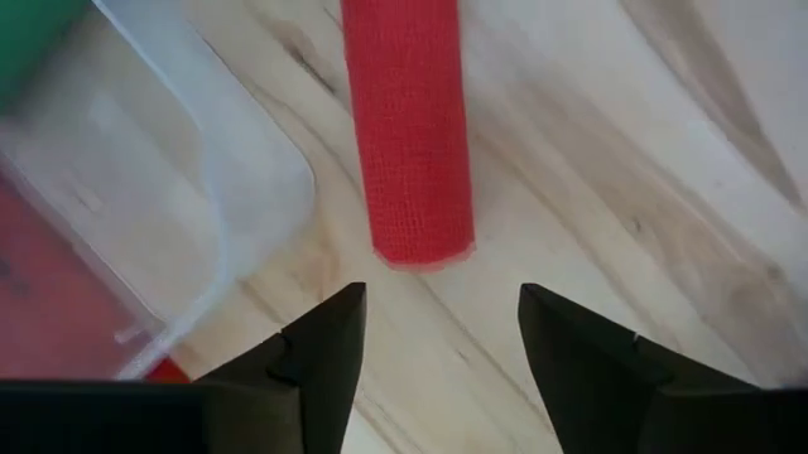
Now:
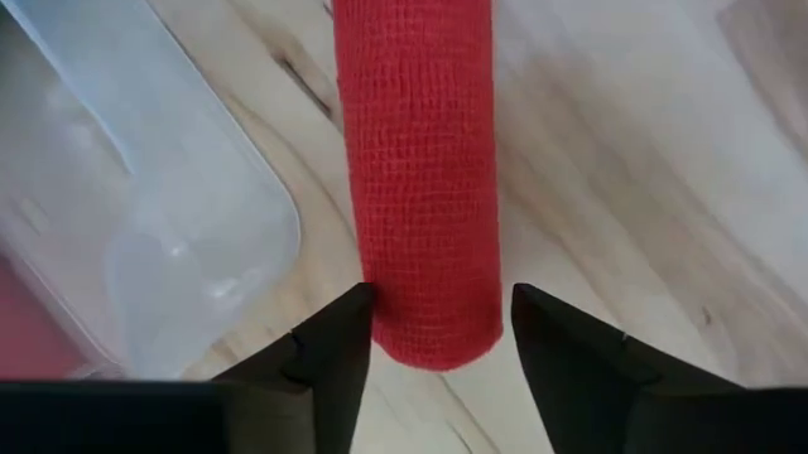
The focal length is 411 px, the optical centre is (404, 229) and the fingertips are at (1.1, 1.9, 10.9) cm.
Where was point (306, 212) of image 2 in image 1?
[320, 176]
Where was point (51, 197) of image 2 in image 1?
[104, 182]
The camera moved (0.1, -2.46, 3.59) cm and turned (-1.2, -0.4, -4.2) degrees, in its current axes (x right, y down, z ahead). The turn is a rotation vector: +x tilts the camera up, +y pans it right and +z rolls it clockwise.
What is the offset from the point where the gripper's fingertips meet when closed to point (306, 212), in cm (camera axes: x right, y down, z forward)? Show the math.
Same point in image 1: (320, 176)
Lens distortion: small
Without the rotation = (320, 176) rotated by (1.2, 0.4, 4.2) degrees = (327, 161)
Shift in y = 161 - 212 = -51 px
Pixels from centre = 161 - 229 = -68 px
Depth = (focal length * move down - pixels from centre * move ahead) / shift = (411 * (-2.46) - (-68) * 3.59) / (-51) = (-1011.06 - (-244.12)) / (-51) = -766.94 / (-51) = 15.0 cm
Right of the camera = (x - centre x) * depth / focal length = (306 - 404) * 15.0 / 411 = -3.6 cm
Down from the camera = (y - centre y) * depth / focal length = (212 - 229) * 15.0 / 411 = -0.6 cm
Offset = (right, down, depth) - fingertips = (-3.6, -0.6, 15.0) - (1.1, 1.9, 10.9) = (-4.7, -2.5, 4.1) cm
Between the fingers? no
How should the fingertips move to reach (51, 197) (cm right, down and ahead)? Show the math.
Same point in image 1: (104, 182)
Lens distortion: small
Without the rotation = (104, 182) rotated by (1.2, 0.4, 4.2) degrees = (112, 152)
Shift in x = 112 - 51 = 61 px
Pixels from centre = 112 - 404 = -292 px
Depth = (focal length * move right - pixels from centre * move ahead) / shift = (411 * 0.1 - (-292) * 3.59) / 61 = (41.1 - (-1048.28)) / 61 = 1089.38 / 61 = 17.9 cm
Right of the camera ≈ -15.6 cm
Down from the camera ≈ -1.4 cm
Offset = (right, down, depth) - fingertips = (-15.6, -1.4, 17.9) - (1.1, 1.9, 10.9) = (-16.7, -3.3, 7.0) cm
Between the fingers? no
